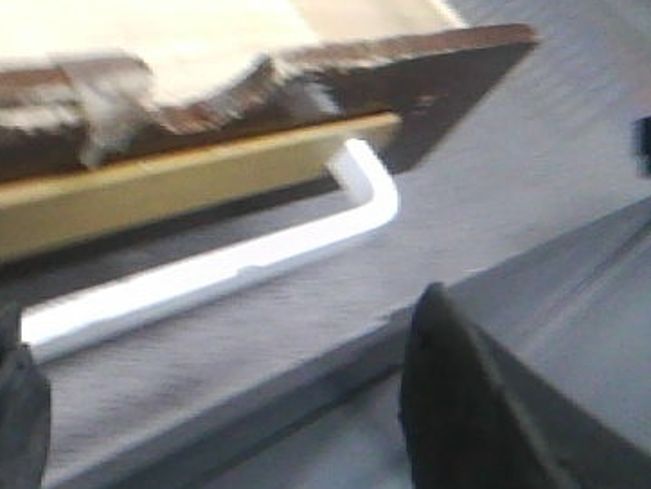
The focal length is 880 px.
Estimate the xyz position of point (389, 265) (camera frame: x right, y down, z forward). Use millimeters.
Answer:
(35, 11, 492)

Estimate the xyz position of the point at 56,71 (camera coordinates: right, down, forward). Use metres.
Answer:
(-0.056, -0.036, 0.179)

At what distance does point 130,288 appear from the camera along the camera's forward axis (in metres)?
0.201

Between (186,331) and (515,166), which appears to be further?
(515,166)

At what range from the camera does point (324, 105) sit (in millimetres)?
255

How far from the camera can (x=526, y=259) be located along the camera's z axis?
579 millimetres

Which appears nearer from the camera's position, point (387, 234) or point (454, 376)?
point (454, 376)

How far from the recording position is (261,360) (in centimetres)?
40.6

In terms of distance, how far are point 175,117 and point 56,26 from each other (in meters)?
0.108

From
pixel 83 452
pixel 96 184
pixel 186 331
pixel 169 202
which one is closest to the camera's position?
pixel 96 184

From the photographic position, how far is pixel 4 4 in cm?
28.8

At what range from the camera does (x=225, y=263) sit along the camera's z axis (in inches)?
8.81

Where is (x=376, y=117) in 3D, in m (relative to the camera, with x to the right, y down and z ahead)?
(0.017, -0.041, 0.288)

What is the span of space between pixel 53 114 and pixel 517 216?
447 millimetres

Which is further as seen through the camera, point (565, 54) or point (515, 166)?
point (565, 54)

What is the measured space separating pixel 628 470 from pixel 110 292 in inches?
5.40

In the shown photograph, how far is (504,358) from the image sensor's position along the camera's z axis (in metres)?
0.101

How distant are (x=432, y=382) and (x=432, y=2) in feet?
0.845

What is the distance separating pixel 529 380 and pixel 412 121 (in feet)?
0.734

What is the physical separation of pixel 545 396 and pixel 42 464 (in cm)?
6.3

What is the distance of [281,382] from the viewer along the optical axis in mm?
426

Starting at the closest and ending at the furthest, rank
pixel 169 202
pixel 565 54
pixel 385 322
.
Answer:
pixel 169 202 → pixel 385 322 → pixel 565 54

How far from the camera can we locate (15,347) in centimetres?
10.3
